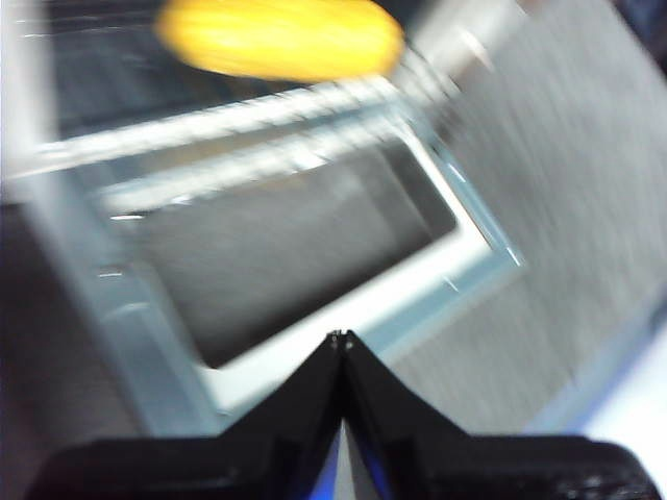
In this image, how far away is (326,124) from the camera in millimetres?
358

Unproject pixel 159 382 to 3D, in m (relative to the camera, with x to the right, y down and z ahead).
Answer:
(-0.085, 0.062, 0.222)

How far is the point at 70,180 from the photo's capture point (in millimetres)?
252

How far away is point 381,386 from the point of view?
0.096 metres

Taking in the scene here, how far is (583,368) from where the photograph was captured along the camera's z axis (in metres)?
0.415

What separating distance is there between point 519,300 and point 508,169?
147 mm

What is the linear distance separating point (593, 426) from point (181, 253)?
0.353 metres

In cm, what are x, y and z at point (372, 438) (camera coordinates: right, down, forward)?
(0.5, 3.2, 8.1)

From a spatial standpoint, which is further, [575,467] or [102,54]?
[102,54]

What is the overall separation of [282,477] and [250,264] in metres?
0.255

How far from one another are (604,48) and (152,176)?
74.4cm

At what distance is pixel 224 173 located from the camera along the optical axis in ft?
1.013

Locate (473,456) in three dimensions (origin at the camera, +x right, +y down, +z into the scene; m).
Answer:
(0.015, 0.023, 0.054)

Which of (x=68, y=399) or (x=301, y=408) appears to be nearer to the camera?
(x=301, y=408)

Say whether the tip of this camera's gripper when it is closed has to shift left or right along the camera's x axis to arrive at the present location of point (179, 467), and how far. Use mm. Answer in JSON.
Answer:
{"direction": "left", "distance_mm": 19}

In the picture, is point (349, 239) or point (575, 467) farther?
point (349, 239)

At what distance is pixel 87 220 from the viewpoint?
10.75 inches

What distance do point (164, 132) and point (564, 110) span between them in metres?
0.512

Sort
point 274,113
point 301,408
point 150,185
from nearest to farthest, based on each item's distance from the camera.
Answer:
point 301,408 → point 150,185 → point 274,113

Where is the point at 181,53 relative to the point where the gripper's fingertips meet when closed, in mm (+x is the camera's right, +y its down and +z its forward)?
(-75, -121, 98)

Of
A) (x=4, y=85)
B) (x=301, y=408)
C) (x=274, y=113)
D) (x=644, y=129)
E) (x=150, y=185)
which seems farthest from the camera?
(x=644, y=129)

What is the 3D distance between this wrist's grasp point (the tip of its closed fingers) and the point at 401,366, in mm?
216

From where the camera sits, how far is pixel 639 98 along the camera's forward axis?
71.9 cm

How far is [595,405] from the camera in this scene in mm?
406

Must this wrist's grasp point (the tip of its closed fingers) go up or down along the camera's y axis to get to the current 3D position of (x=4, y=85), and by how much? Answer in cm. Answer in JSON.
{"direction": "up", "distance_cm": 9.2}

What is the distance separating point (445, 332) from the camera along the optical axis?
0.359 metres

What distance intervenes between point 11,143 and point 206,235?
12.0 centimetres
